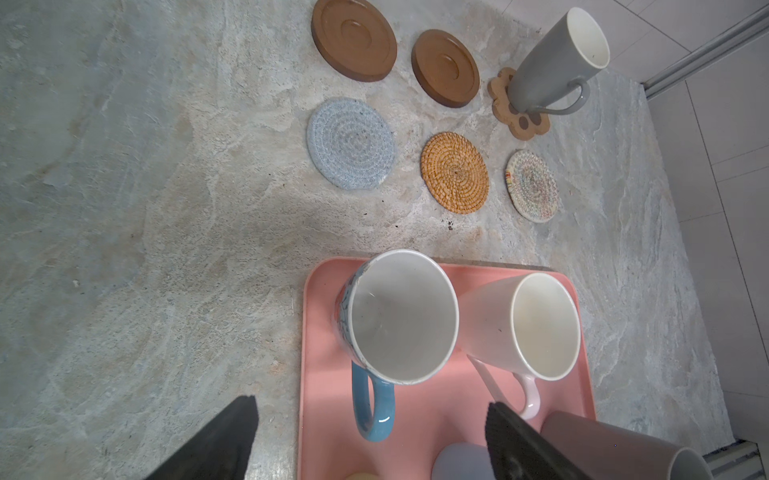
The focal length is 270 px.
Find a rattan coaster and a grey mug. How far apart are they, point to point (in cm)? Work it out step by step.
Rattan coaster: at (455, 174), depth ≈ 35.8 cm
Grey mug: at (570, 55), depth ≈ 33.9 cm
Difference across the image ≈ 19.3 cm
Depth difference = 35.8 − 33.9 = 1.9 cm
Straight-line distance = √(difference across the image² + depth difference²) = √(19.3² + 1.9²) = 19.4 cm
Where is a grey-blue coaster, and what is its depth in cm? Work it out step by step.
Position in the image: (351, 142)
Opposite edges: (351, 99), (351, 189)
Span in the image = 189 − 99 = 90 px
Real span ≈ 10.6 cm
Distance from the camera = focal length × real span / span in the image = 270 × 10.6 / 90 = 31.8 cm
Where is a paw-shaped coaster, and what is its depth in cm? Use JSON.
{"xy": [527, 125], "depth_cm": 43.4}
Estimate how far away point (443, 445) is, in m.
0.28
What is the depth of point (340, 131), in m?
0.30
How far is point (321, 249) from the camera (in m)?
0.28
